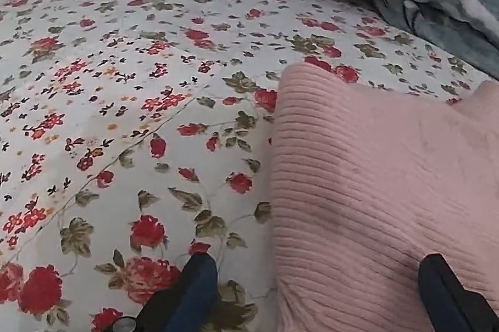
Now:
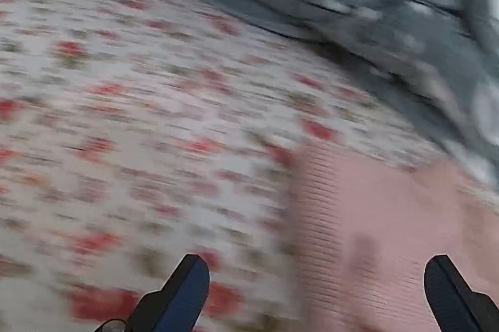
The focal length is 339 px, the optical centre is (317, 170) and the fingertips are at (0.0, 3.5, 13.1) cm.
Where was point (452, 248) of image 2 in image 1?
out of view
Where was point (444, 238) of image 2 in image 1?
out of view
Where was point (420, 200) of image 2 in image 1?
[469, 136]
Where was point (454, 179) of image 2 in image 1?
out of view
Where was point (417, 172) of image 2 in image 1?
[462, 103]
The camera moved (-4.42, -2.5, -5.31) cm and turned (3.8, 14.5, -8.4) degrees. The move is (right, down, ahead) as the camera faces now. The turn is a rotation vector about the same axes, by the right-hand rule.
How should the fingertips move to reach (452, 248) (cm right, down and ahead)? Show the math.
In image 1: out of view, so can't triangulate
Depth by eye ≈ 25.6 cm
Right of the camera ≈ 11.0 cm
Down from the camera ≈ 6.4 cm
From the fingertips = (right, down, depth) - fingertips = (11.0, 6.4, 25.6) - (0.0, 3.5, 13.1) = (11.0, 2.9, 12.5) cm
Between the fingers? no
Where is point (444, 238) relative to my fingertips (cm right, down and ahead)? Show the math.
In image 1: out of view, so can't triangulate
Depth by eye ≈ 25.8 cm
Right of the camera ≈ 10.3 cm
Down from the camera ≈ 5.6 cm
From the fingertips = (right, down, depth) - fingertips = (10.3, 5.6, 25.8) - (0.0, 3.5, 13.1) = (10.3, 2.1, 12.7) cm
Between the fingers? no
